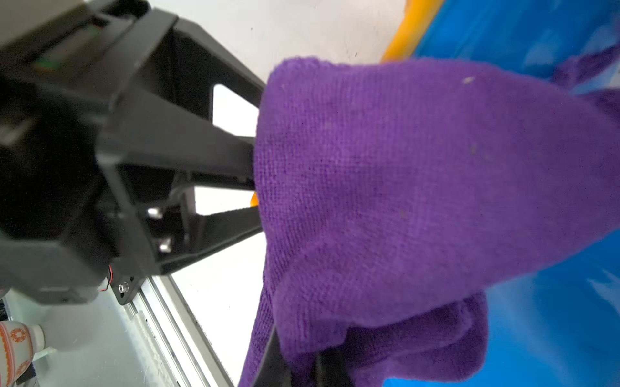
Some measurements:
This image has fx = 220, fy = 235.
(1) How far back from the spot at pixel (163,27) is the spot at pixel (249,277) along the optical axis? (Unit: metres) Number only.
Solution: 0.116
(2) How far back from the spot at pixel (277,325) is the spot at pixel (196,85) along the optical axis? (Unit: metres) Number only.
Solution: 0.038
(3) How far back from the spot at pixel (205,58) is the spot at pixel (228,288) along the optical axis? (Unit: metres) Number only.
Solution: 0.117
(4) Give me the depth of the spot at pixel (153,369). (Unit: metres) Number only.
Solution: 0.267
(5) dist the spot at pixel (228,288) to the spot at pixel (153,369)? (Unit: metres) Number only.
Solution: 0.169
